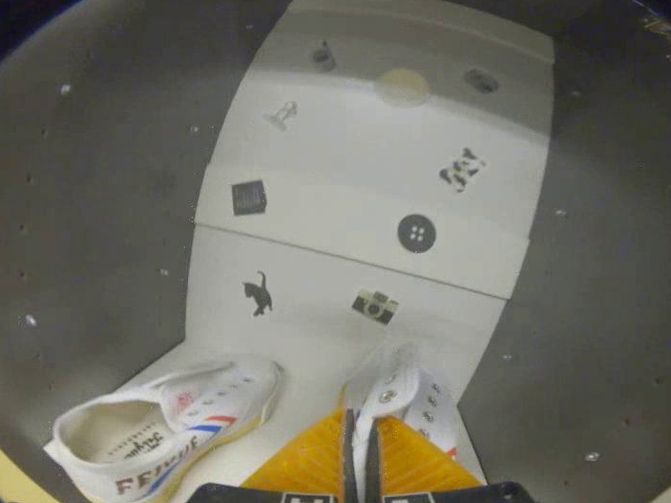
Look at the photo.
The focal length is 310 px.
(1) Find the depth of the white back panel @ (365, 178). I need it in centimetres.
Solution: Roughly 28 centimeters
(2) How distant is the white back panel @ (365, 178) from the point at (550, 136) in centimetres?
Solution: Roughly 22 centimeters
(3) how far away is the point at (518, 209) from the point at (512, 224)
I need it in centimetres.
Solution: Roughly 2 centimeters
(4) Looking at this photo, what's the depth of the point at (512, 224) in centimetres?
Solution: Roughly 27 centimeters
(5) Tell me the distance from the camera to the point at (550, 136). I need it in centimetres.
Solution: Roughly 25 centimeters
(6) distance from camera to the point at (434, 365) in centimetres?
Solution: Roughly 30 centimeters
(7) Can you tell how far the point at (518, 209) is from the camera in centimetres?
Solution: Roughly 27 centimeters
